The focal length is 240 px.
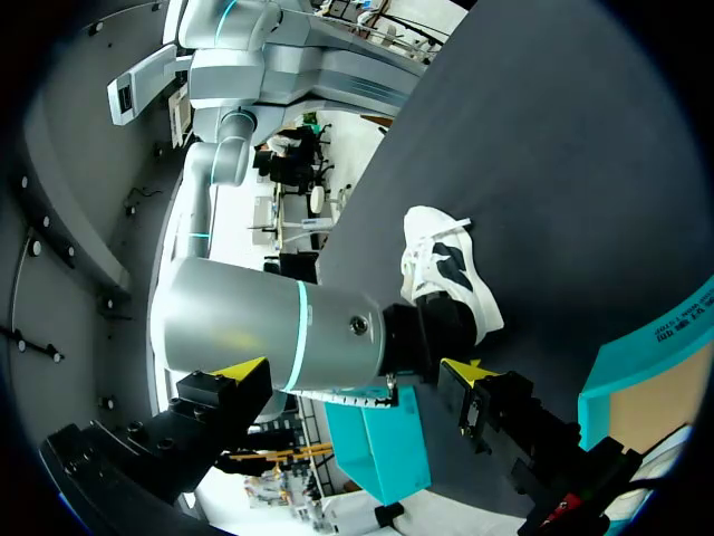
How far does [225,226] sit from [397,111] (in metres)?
3.586

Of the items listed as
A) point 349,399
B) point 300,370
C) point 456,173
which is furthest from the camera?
point 456,173

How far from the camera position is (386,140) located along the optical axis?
597 millimetres

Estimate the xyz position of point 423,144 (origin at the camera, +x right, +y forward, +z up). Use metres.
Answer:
(0.155, 0.461, 0.293)

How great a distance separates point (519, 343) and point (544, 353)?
4.8 centimetres

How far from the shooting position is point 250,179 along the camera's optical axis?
4.093m

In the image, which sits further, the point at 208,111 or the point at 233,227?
the point at 233,227

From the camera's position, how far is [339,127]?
314.2 centimetres

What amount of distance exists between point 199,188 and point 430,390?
74.4cm

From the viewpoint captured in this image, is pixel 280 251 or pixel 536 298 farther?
pixel 280 251

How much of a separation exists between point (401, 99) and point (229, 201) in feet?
12.882

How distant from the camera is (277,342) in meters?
0.150

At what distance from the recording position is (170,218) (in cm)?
272.8

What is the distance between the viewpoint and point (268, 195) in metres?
4.066

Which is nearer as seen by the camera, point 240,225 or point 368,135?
point 368,135

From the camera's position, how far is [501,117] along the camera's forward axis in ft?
0.886

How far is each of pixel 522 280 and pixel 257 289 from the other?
0.335m

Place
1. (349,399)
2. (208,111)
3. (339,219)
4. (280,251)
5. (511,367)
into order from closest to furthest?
(349,399)
(511,367)
(208,111)
(339,219)
(280,251)

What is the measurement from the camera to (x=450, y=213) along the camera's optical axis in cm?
41.2

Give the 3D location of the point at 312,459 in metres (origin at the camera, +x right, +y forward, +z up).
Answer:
(-0.487, 2.079, -2.147)

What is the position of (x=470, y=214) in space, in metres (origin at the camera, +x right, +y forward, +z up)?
(0.200, 0.367, 0.103)

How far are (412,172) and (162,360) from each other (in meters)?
0.561

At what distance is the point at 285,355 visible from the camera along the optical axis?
15.2cm
